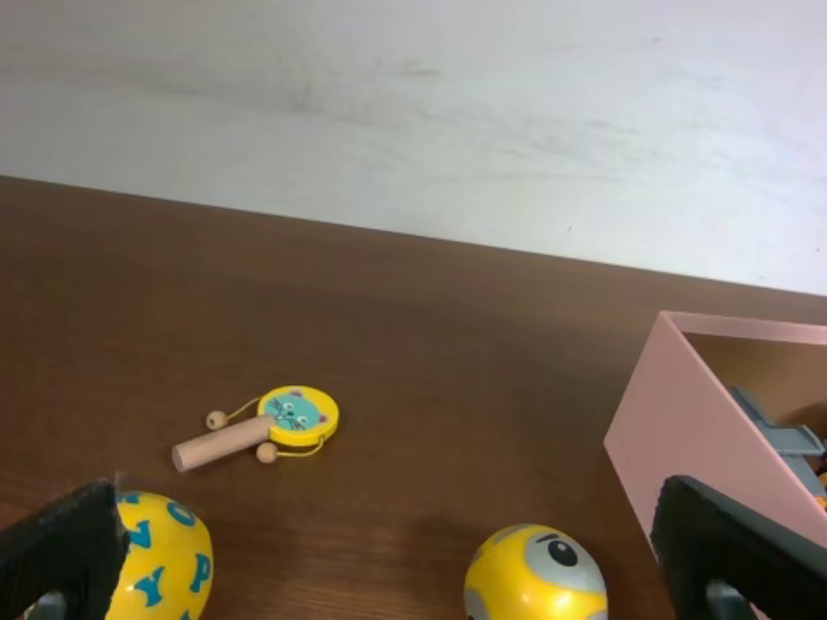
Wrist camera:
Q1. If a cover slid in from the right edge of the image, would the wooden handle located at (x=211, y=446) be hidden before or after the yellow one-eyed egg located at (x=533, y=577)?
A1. after

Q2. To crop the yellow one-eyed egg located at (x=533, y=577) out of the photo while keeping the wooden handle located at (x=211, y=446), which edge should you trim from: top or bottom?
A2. bottom

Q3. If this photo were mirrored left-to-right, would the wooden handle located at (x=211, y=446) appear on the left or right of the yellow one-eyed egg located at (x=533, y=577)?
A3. right

